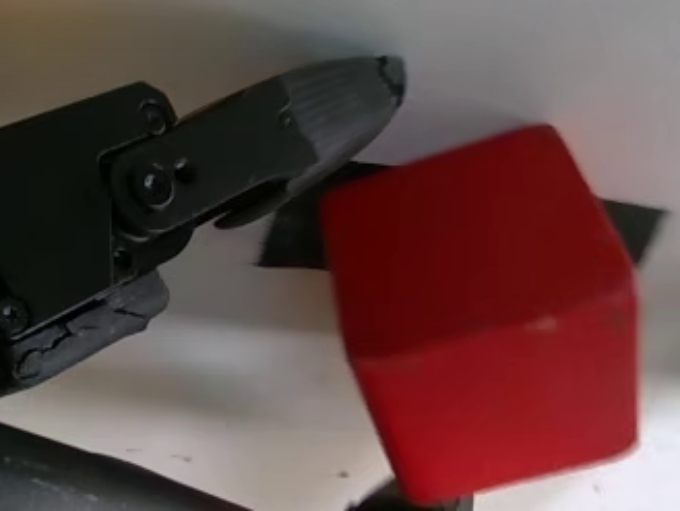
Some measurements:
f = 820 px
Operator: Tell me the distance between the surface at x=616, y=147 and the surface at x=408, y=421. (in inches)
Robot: Close to 2.8 inches.
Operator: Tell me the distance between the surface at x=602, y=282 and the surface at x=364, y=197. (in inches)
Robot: Close to 2.0 inches.
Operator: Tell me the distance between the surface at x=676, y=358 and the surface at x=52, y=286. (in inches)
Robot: Close to 7.1 inches.
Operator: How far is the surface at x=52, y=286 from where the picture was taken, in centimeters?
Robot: Somewhere near 8.7 centimeters.
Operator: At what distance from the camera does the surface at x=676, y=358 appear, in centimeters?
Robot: It's 22.0 centimeters away.
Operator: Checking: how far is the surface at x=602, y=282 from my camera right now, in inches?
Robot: Somewhere near 5.2 inches.
